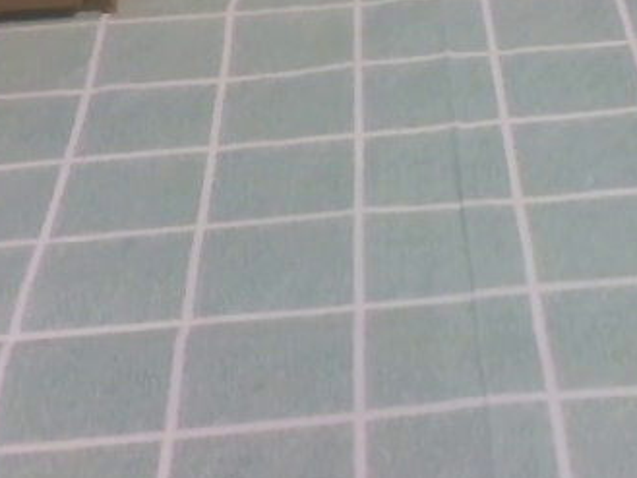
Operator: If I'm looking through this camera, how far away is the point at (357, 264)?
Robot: About 32.8 centimetres.
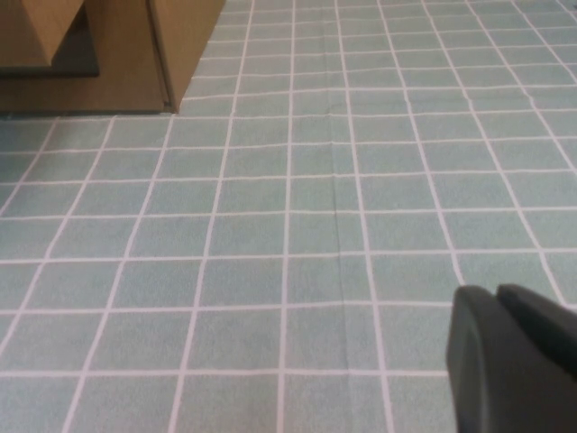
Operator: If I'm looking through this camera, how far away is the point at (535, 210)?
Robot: About 33.6 centimetres.
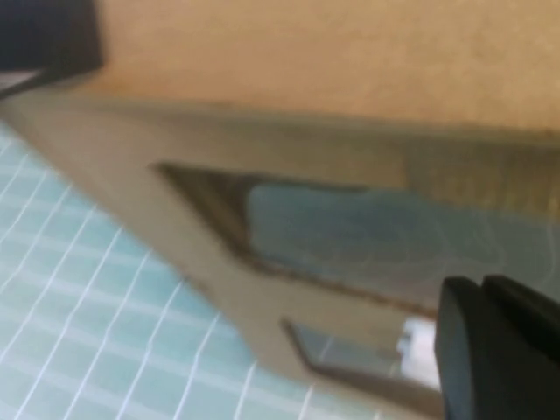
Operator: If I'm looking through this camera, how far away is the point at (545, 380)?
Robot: About 6.3 centimetres.
